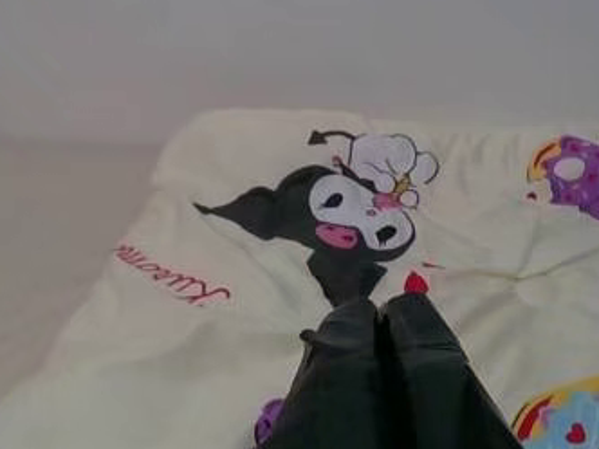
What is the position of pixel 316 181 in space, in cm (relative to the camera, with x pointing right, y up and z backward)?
(1.7, 4.2, -72.5)

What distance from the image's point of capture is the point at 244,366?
520 millimetres

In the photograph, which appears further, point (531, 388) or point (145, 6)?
point (145, 6)

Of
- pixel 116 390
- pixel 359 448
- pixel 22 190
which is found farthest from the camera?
pixel 22 190

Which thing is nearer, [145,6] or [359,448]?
[359,448]

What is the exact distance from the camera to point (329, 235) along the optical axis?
666 mm

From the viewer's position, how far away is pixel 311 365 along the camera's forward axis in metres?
0.084

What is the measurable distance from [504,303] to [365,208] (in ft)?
0.557

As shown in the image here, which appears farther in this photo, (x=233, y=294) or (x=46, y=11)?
(x=46, y=11)

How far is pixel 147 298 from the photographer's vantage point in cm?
59.7

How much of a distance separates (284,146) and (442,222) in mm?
186

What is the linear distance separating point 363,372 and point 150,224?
24.95 inches

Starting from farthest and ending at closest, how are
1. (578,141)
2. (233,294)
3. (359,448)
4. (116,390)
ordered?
(578,141) > (233,294) > (116,390) > (359,448)

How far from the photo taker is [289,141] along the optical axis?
2.498ft

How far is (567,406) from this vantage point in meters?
0.493

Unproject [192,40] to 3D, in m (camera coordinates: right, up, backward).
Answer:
(-0.121, 0.207, -0.831)

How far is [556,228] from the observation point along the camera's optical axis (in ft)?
2.154

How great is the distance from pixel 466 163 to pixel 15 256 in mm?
470

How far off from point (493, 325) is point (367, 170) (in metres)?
0.226

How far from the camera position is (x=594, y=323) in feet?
1.844

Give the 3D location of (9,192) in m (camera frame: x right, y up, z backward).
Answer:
(-0.338, 0.037, -0.856)

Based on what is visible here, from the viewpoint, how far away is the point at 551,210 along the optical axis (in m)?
0.672

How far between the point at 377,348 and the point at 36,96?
2.982 feet
